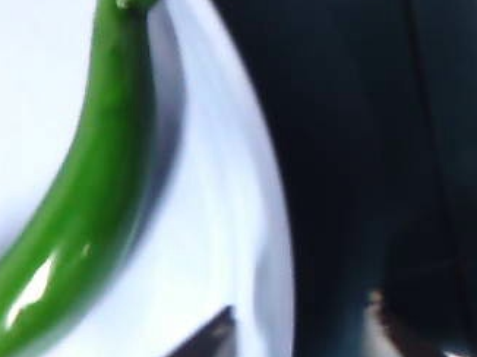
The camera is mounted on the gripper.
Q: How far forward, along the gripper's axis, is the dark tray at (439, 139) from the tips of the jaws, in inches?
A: 0.4 in
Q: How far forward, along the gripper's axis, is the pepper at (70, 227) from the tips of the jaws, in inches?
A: 0.5 in
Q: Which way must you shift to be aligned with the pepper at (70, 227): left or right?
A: left
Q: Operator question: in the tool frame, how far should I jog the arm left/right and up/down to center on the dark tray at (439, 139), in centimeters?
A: 2.7 cm to the right, then 3.6 cm up
